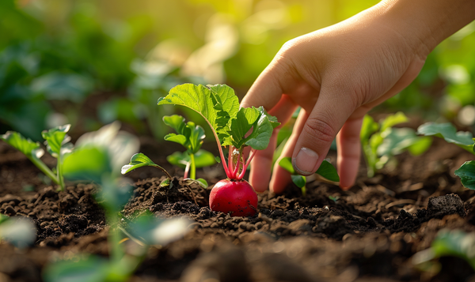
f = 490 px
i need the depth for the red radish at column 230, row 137 32.1 cm
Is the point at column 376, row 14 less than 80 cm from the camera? yep
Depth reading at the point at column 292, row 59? 36.4 cm
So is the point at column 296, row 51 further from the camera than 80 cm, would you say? nope
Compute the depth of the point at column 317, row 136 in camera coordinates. 33.3 cm
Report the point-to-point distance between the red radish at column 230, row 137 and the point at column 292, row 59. 8.6 cm
